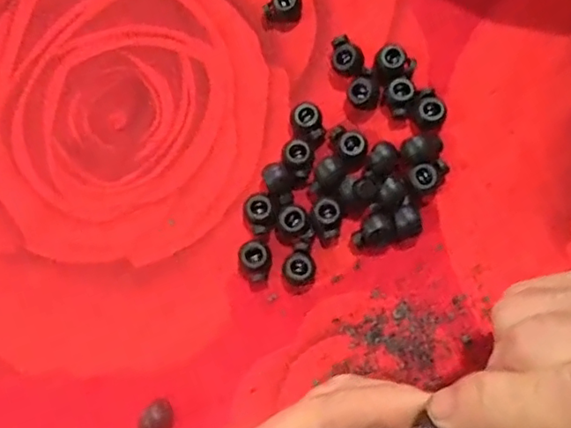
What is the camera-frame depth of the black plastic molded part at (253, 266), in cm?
27.0
